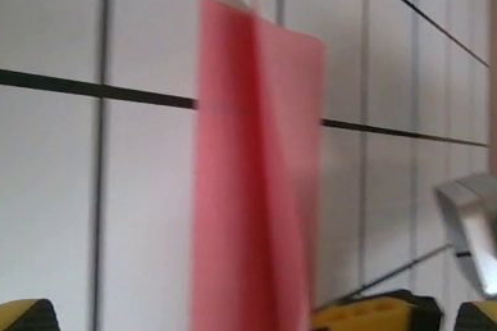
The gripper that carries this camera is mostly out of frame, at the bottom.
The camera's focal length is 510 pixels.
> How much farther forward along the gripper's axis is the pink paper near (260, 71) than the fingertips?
The pink paper near (260, 71) is 6 inches ahead.
